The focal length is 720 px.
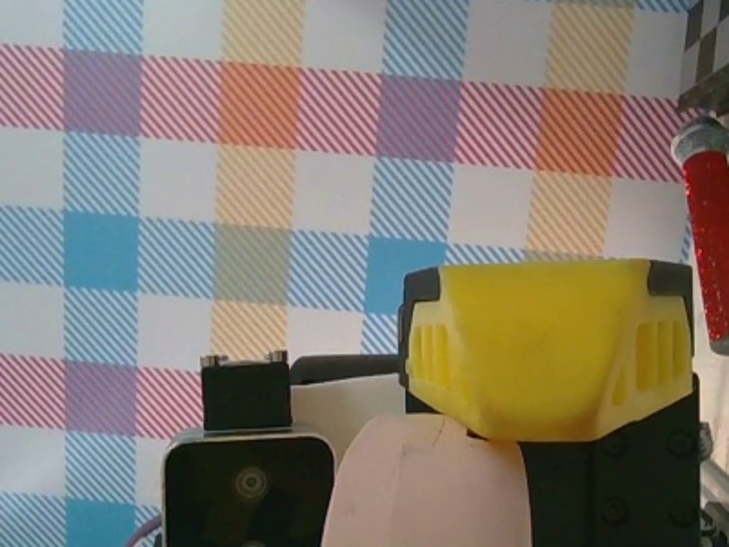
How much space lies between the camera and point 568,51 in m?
0.771

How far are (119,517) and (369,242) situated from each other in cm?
45.9

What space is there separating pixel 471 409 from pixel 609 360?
1.9 cm

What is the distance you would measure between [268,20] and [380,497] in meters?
0.777

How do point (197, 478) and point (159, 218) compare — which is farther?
point (159, 218)

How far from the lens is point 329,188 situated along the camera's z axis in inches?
31.85

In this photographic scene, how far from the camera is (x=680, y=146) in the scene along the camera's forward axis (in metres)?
0.644

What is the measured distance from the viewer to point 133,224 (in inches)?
32.88

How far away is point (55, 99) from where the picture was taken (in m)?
0.830

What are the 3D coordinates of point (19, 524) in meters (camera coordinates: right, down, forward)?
(-0.430, 0.313, 0.889)

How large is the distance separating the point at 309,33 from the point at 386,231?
0.227 m

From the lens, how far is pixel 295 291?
2.703 ft

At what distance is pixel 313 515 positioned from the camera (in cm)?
17.0

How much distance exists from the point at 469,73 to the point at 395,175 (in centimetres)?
13.4

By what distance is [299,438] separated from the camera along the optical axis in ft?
0.565

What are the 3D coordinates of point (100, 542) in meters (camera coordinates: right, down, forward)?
(-0.327, 0.335, 0.881)

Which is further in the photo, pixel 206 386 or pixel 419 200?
pixel 419 200

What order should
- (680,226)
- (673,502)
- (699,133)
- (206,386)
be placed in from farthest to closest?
(680,226), (699,133), (206,386), (673,502)

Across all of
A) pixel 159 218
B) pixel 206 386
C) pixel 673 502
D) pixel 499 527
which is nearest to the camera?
pixel 499 527

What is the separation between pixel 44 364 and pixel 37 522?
20.4 cm

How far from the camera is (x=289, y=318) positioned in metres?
0.828

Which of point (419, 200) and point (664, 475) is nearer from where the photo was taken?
point (664, 475)

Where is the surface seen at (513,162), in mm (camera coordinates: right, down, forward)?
(164, -121, 787)
